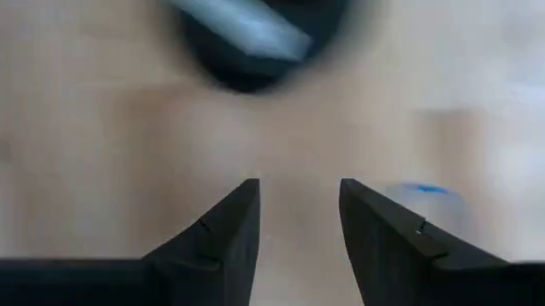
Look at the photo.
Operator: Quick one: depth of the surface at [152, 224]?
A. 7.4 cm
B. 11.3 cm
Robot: B. 11.3 cm
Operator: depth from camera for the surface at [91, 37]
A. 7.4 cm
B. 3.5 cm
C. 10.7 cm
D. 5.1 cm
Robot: C. 10.7 cm
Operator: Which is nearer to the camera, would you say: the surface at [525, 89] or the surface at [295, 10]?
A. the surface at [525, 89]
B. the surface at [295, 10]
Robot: B. the surface at [295, 10]
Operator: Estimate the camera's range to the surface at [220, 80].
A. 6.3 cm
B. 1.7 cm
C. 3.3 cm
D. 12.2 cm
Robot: D. 12.2 cm
